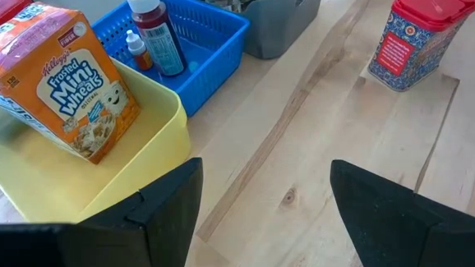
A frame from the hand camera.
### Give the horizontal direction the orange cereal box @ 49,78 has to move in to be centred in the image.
right

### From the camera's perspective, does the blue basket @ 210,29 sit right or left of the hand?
left

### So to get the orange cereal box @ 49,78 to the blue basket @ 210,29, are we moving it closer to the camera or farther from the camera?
farther

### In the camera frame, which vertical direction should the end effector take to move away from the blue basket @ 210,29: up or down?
down

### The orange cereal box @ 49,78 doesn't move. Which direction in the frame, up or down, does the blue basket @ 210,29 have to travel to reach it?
down

